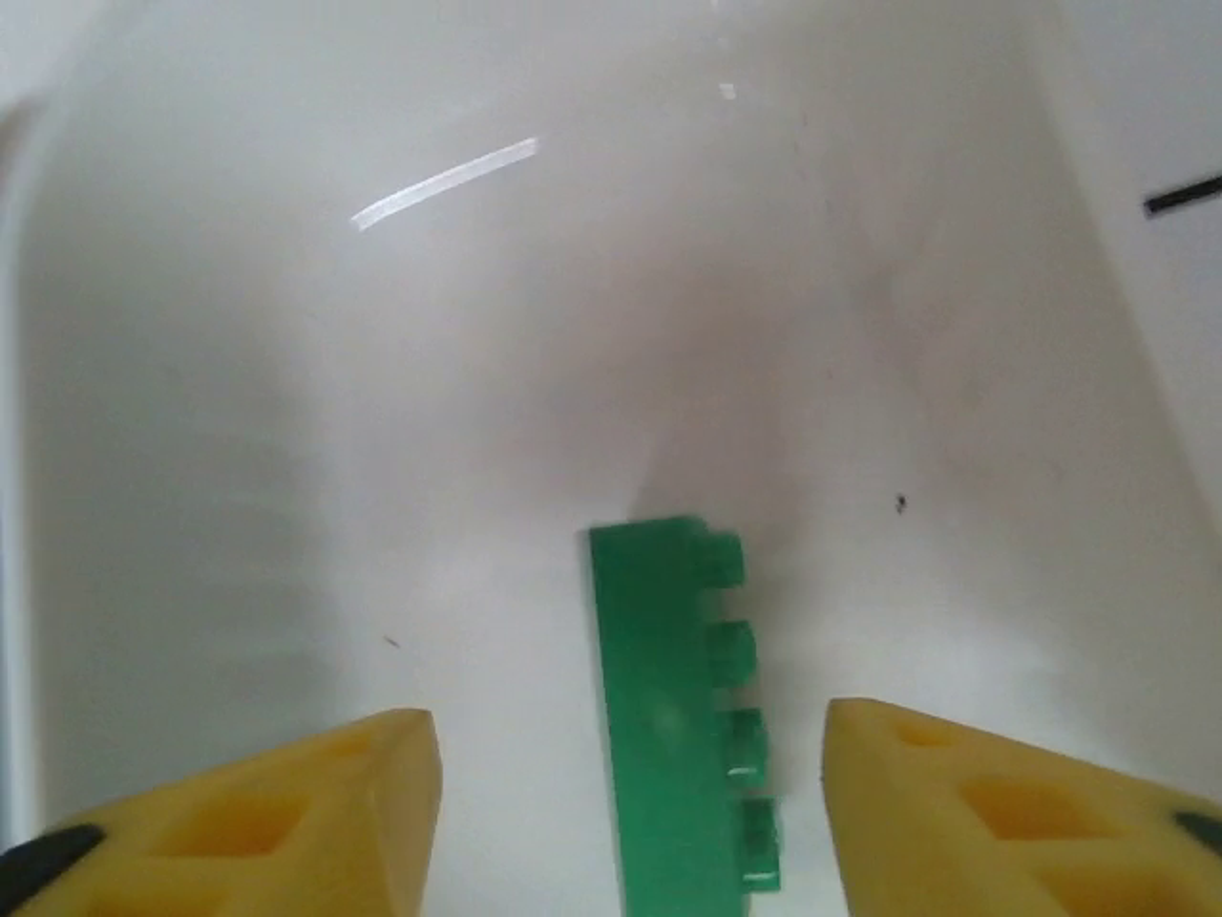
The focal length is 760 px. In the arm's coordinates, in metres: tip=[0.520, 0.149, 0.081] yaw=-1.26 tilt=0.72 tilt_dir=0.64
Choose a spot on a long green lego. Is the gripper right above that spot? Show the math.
Long green lego: pixel (673, 717)
Where the gripper would land: (687, 711)
Offset right in the picture ≈ -0.003 m
Offset up in the picture ≈ -0.001 m
Picture right, in the arm's axes = (cos(yaw), sin(yaw)) = (cos(-1.26), sin(-1.26)) = (0.306, -0.952)
Picture up, in the arm's axes = (-sin(yaw), cos(yaw)) = (0.952, 0.306)
Move = offset right × picture right + offset up × picture up = -0.003 × (0.306, -0.952) + (-0.001) × (0.952, 0.306) = (-0.002, 0.003) m
New position = tip + move = (0.520, 0.149) + (-0.002, 0.003) = (0.518, 0.152) m
Length of the move = √((-0.002)² + 0.003²) = 0.004 m
Lined up (within 0.02 m)? 0.004 < 0.02, so yes
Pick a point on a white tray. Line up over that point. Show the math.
White tray: pixel (573, 287)
Where the gripper would land: (687, 711)
Offset right in the picture ≈ -0.024 m
Offset up in the picture ≈ 0.088 m
Picture right, in the arm's axes = (cos(yaw), sin(yaw)) = (cos(-1.26), sin(-1.26)) = (0.306, -0.952)
Picture up, in the arm's axes = (-sin(yaw), cos(yaw)) = (0.952, 0.306)
Move = offset right × picture right + offset up × picture up = -0.024 × (0.306, -0.952) + 0.088 × (0.952, 0.306) = (0.076, 0.050) m
New position = tip + move = (0.520, 0.149) + (0.076, 0.050) = (0.596, 0.199) m
Length of the move = √(0.076² + 0.050²) = 0.091 m
Already lined up (within 0.02 m)? 0.091 ≥ 0.02, so no
